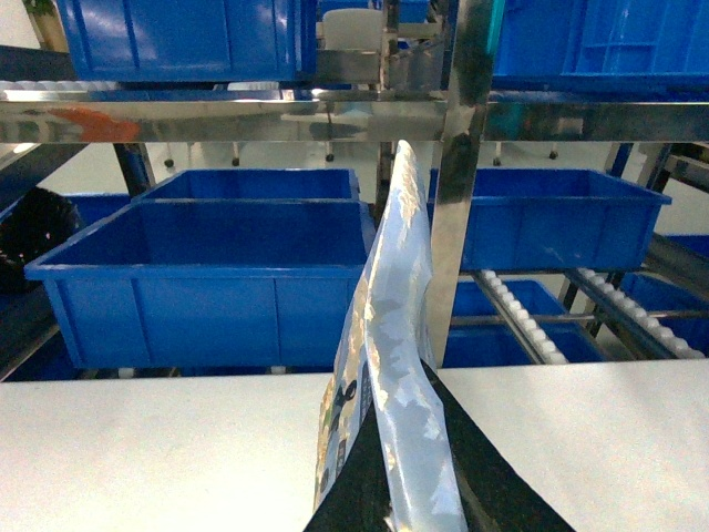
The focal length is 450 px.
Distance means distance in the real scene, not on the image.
**The spot at (427, 514) is how far from the spot at (586, 177)?**
~135.3 centimeters

**The spot at (427, 514) is how far from the camera?**
~6.7 centimeters

**Compute the depth of the spot at (43, 457) in camera coordinates.**
~48.7 centimeters

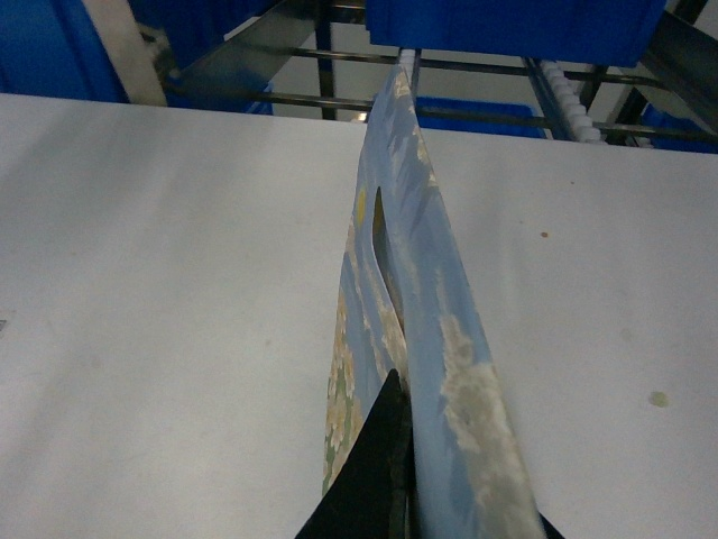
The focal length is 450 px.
**The spot at (312, 459) is how far from the spot at (617, 467)?**
~15.8 centimeters

**The spot at (367, 383) is how far from the camera?**
~13.0 centimeters

**Compute the depth of the spot at (383, 515) in camera coordinates.**
~6.1 centimeters

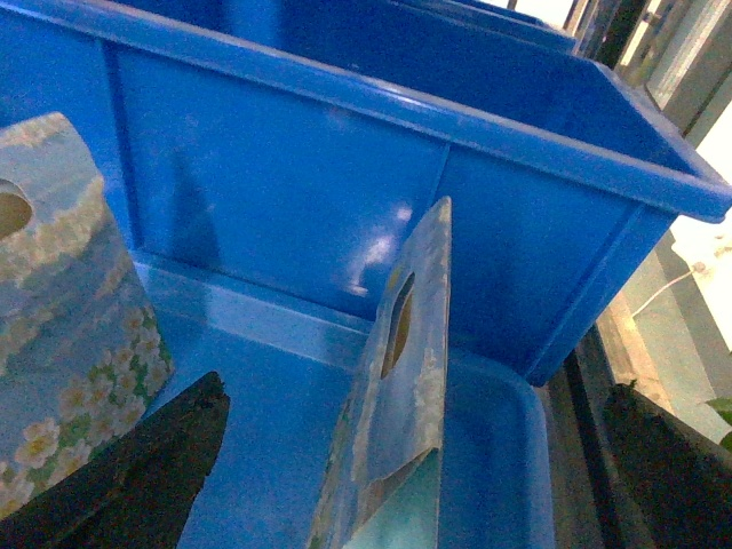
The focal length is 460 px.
**The spot at (260, 118) is how far from the spot at (173, 485)?**
~20.4 centimeters

**The spot at (173, 485) is how far from the camera?**
~7.9 centimeters

**Compute the depth of the spot at (260, 118) in camera coordinates.**
~24.1 centimeters

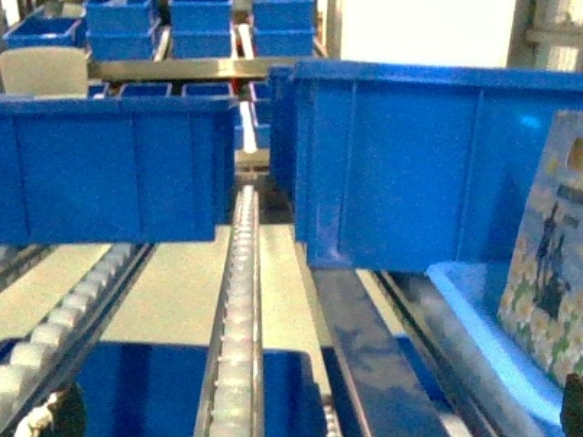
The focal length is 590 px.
**The spot at (540, 284) is how far from the spot at (473, 269)?**
~11.0 centimeters

**The spot at (485, 122) is how far from the camera?**
~47.4 centimeters

**Compute the depth of the spot at (473, 269) in camera coordinates.**
~48.6 centimeters

